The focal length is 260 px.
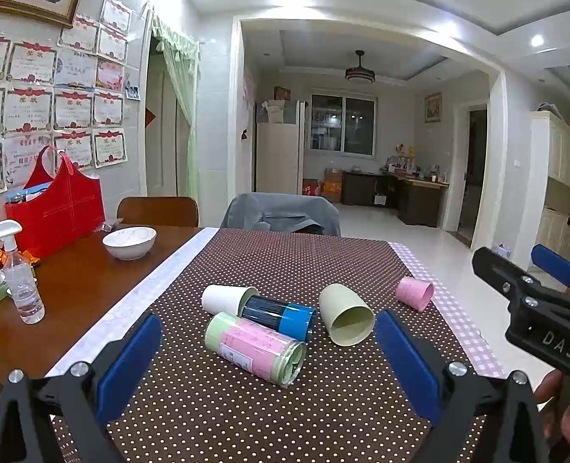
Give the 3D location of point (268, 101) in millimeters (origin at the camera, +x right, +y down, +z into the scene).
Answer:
(-239, -2048, 3750)

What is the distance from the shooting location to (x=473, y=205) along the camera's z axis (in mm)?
3447

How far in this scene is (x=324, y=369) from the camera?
0.346 metres

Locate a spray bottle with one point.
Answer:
[21,282]

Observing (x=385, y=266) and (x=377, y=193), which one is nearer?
(x=385, y=266)

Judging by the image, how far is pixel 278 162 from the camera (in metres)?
4.008

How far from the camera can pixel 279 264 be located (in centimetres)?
67.8

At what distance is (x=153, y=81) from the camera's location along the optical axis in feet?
6.595

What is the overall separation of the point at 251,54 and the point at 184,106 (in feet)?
5.842

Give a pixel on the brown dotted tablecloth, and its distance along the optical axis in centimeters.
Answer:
(248, 422), 24.8 centimeters

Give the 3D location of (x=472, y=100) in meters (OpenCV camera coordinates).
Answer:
(2.732, -1.897, 2.701)

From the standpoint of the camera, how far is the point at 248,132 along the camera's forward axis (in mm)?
3277

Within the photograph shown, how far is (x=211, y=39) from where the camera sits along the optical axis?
2.074 m

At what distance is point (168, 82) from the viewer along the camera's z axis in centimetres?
206.0

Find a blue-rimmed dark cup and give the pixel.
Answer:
[280, 316]

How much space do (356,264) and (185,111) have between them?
2.083 metres

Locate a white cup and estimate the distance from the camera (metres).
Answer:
(225, 298), 0.423 metres

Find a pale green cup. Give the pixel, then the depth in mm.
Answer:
(346,314), 417 mm

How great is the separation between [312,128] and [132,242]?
4.807 m

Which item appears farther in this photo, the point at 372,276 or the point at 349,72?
the point at 349,72

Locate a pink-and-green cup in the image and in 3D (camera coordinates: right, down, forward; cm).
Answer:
(256,348), at (-3.4, 14.8, 30.7)

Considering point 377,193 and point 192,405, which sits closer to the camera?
point 192,405

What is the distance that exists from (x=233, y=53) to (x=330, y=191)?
340.8 cm
